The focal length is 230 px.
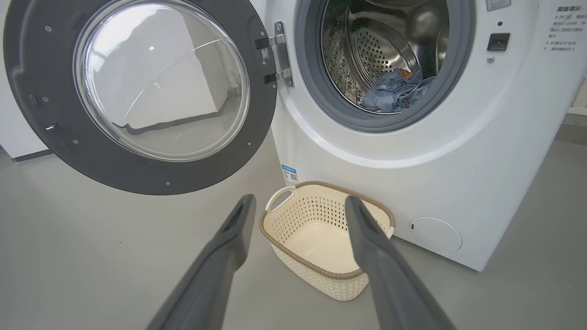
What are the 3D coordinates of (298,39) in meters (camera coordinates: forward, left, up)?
(0.465, -0.011, 0.261)

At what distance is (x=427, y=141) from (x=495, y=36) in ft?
0.577

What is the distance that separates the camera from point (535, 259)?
457mm

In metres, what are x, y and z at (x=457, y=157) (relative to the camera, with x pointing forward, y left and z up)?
(0.362, -0.269, 0.012)

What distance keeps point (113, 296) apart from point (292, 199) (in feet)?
1.826

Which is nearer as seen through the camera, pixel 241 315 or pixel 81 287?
pixel 241 315

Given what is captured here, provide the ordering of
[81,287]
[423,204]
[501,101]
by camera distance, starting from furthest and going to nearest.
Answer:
[81,287], [423,204], [501,101]

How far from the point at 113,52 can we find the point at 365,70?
2.026 feet

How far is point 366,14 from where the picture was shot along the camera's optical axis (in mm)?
633

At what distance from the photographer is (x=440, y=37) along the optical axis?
572mm

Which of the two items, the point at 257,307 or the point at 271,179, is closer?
the point at 257,307

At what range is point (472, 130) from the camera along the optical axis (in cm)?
33.6

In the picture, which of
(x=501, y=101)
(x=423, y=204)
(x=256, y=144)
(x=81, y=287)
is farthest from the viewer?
(x=81, y=287)

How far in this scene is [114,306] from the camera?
1.846ft

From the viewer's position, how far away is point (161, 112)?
40.2 centimetres

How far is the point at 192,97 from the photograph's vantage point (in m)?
0.420

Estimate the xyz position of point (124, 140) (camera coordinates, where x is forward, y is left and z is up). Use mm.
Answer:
(390, 298, 43)

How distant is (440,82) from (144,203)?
1062 millimetres

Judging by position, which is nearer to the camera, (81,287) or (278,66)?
(278,66)

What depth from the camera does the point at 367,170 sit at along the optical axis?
50.1 centimetres

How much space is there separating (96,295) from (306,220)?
2.062 ft

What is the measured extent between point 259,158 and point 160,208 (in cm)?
44.6

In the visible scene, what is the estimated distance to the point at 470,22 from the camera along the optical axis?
281 mm
